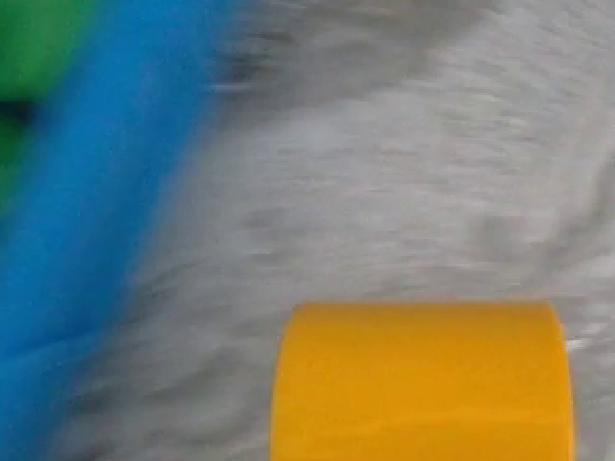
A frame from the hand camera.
Question: Of pixel x=37, y=296 and the orange lego at x=422, y=442, which one is farther from the camera?
Answer: pixel x=37, y=296

Question: How much depth separates pixel x=397, y=456 from pixel x=158, y=243, in cm? Digits only.
Answer: 14.4

Question: How far away from the viewer does pixel x=249, y=243 sit, in cm? Digits only.
Answer: 20.7

Question: Where along the depth axis is pixel x=245, y=48, counting from the camera, in cm? Digits only.
Answer: 21.3

Question: How far away does pixel x=61, y=416 sit from the point where this was shot, in cm? Digits only.
Answer: 21.4

